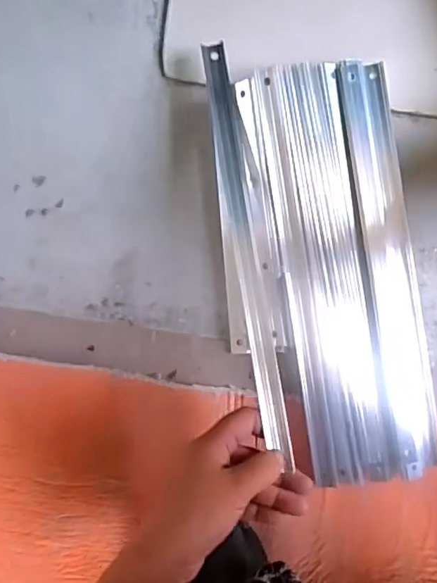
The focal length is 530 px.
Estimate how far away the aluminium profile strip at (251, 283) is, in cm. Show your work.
Endpoints: (219, 43), (273, 451)
Physical size ~ 33.6 cm
Apparent size = sqrt((273 - 219)**2 + (451 - 43)**2) = 412 px
Depth = focal length * physical size / apparent size = 530 * 33.6 / 412 = 43.2 cm
